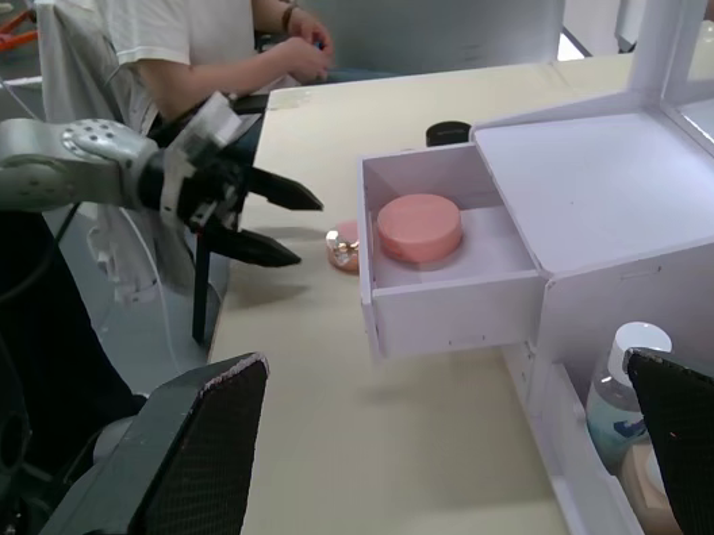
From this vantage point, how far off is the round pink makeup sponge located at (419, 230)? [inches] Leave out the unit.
13.0

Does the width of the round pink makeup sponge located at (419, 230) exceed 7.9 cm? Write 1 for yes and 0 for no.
0

